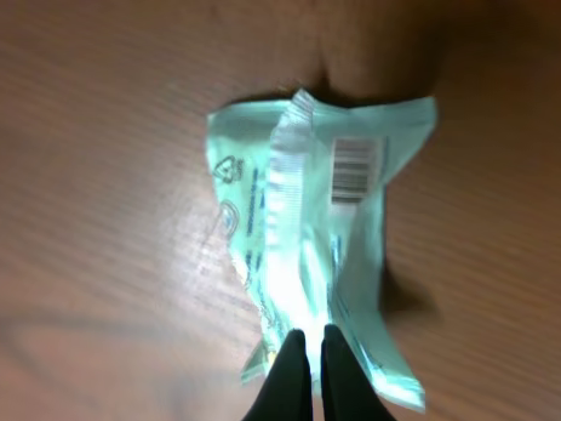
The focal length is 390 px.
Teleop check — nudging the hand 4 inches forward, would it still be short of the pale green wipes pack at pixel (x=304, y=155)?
no
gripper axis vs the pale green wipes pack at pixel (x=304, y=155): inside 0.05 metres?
yes
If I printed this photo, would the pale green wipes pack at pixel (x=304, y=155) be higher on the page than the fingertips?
yes
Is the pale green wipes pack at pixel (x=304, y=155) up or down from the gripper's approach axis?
up
